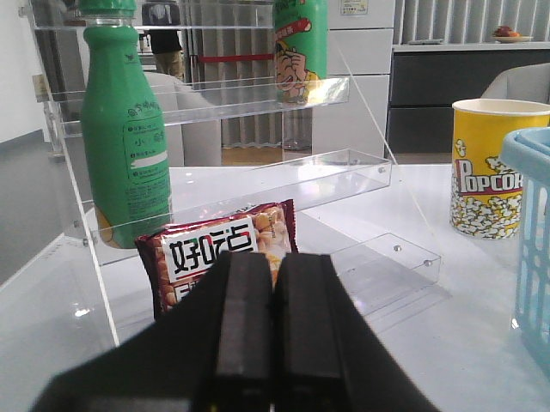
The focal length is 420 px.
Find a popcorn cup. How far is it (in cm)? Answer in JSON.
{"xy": [485, 189], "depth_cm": 55.8}
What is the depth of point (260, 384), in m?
0.071
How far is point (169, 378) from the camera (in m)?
0.064
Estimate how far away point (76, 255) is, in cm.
56.4
